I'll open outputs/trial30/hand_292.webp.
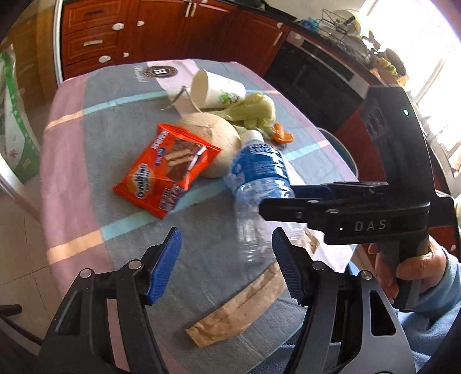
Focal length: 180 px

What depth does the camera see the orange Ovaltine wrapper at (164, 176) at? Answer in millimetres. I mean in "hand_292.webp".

159 millimetres

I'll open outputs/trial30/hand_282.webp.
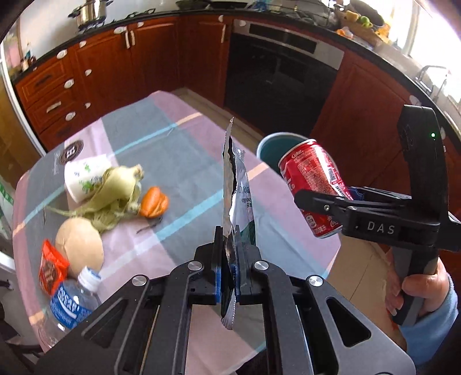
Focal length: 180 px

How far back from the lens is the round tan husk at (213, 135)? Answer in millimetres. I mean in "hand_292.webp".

196 millimetres

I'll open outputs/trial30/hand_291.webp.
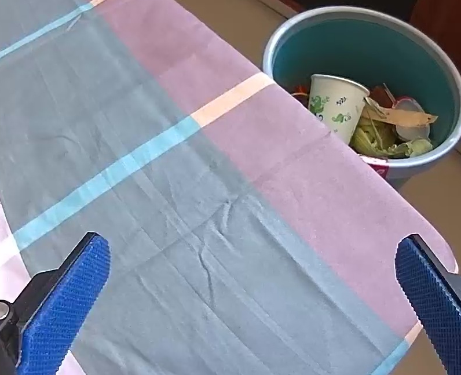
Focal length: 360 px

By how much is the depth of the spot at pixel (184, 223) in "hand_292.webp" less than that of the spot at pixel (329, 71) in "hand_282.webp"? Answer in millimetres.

312 millimetres

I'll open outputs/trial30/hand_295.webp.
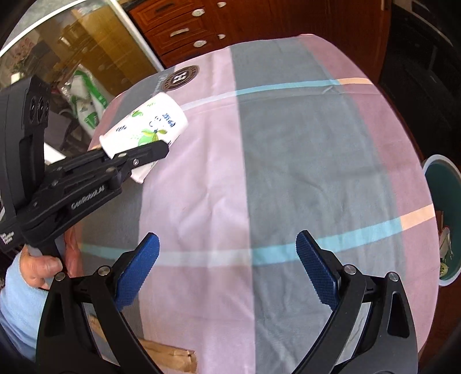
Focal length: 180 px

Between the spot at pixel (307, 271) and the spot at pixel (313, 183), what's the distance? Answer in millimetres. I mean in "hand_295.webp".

92 millimetres

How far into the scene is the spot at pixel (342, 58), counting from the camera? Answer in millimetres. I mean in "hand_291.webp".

447 millimetres

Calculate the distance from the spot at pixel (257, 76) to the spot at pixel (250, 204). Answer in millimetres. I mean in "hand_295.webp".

204 millimetres

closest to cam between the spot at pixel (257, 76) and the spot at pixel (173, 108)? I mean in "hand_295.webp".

the spot at pixel (173, 108)

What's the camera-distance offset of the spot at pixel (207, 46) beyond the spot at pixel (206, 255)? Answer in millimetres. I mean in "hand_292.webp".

910 millimetres

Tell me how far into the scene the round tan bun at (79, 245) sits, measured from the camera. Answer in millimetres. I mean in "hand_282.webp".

170 millimetres

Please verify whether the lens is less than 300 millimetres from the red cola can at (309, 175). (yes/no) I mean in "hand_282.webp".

yes

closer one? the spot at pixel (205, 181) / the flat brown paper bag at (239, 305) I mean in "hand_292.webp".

the flat brown paper bag at (239, 305)

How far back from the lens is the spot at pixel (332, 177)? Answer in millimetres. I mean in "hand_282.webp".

153 millimetres

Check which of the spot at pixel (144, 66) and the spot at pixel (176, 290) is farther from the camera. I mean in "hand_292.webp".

the spot at pixel (144, 66)

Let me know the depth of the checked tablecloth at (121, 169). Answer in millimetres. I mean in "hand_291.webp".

240 millimetres

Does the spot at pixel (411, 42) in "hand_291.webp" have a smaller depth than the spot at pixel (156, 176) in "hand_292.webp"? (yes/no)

no

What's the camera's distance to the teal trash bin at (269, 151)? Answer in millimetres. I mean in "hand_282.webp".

496 millimetres

